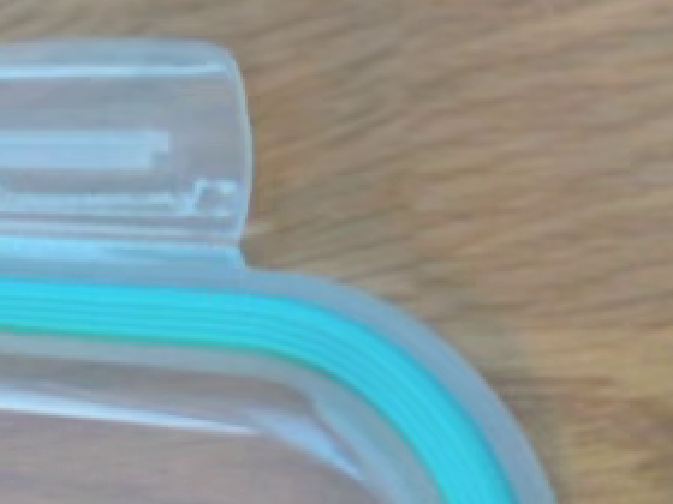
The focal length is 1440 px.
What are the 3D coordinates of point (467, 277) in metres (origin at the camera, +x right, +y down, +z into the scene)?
(0.014, 0.003, 0.162)

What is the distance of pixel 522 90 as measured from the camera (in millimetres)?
160

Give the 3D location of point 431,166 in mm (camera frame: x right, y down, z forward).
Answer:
(11, -10, 164)

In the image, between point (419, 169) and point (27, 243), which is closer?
point (419, 169)

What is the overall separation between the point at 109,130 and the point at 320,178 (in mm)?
30

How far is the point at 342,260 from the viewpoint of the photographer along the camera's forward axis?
168 millimetres

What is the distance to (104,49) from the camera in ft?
0.593

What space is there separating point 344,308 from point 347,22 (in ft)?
0.109

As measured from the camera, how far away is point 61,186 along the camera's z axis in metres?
0.183

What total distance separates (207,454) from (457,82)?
0.175ft

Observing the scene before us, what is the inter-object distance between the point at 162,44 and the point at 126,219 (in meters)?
0.023

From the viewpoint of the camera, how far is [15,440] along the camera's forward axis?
0.184 m

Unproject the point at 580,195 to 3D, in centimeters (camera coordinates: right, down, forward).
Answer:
(2.6, -0.6, 15.8)

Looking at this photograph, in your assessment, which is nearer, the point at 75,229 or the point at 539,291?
the point at 539,291

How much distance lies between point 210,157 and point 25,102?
0.094ft

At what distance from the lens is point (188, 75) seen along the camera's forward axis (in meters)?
0.176

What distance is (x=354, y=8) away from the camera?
16.8 centimetres

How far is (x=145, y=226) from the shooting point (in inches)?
7.00

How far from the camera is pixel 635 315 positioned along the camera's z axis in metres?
0.155

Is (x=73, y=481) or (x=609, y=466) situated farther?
(x=73, y=481)

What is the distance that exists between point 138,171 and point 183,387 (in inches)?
1.07
